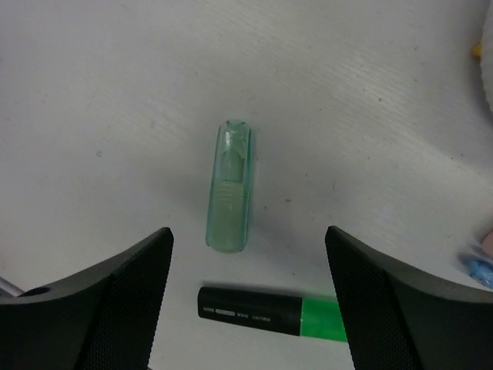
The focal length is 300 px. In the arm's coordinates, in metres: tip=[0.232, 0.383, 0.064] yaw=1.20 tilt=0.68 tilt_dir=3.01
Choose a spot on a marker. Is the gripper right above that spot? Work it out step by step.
Marker: pixel (306, 316)
Spot straight below the gripper: (264, 201)
Error right in the picture ≈ 0.030 m
Error up in the picture ≈ -0.073 m
Picture right, in the arm's axes = (cos(yaw), sin(yaw)) = (cos(1.20), sin(1.20)) = (0.362, 0.932)
Picture up, in the arm's axes = (-sin(yaw), cos(yaw)) = (-0.932, 0.362)
Move = error right × picture right + error up × picture up = 0.030 × (0.362, 0.932) + (-0.073) × (-0.932, 0.362) = (0.079, 0.002) m
Goal = tip + move = (0.232, 0.383) + (0.079, 0.002) = (0.311, 0.385) m
Distance to move = √(0.079² + 0.002²) = 0.079 m
Lined up (within 0.02 m)? 0.079 ≥ 0.02, so no
